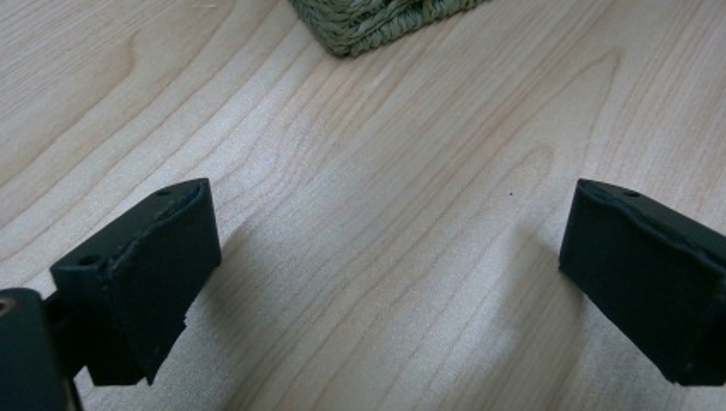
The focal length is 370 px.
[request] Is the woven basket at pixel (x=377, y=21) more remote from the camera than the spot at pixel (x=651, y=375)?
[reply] Yes
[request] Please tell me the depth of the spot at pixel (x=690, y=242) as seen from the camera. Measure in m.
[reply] The camera is 0.060m from the spot at pixel (x=690, y=242).
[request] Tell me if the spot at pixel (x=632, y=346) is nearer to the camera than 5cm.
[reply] No
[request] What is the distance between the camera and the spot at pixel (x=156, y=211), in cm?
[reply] About 6.8cm.
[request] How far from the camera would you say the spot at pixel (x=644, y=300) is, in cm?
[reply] The depth is 6.8cm.
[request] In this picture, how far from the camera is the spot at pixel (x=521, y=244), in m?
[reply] Maybe 0.099m.
